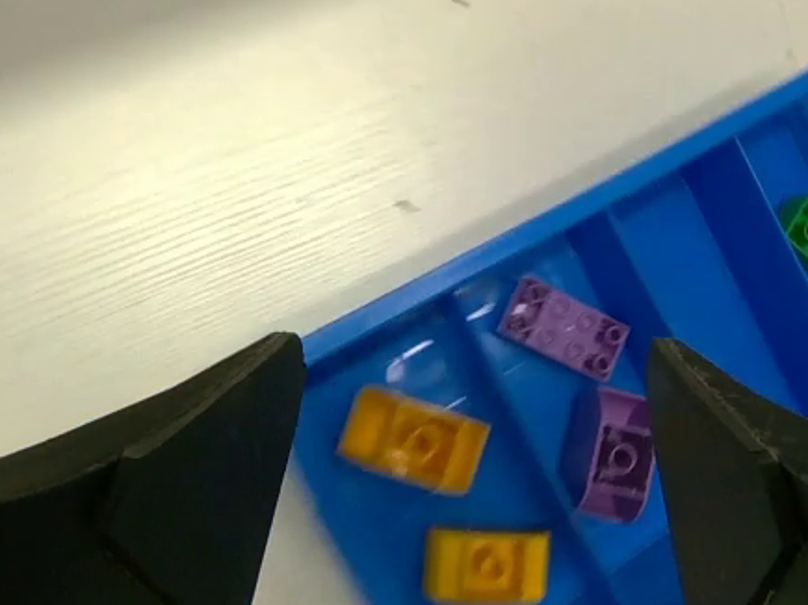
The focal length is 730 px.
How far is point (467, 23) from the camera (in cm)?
39.5
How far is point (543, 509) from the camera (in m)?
0.365
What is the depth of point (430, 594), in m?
0.342
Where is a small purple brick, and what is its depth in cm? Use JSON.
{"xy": [545, 320], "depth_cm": 36.6}
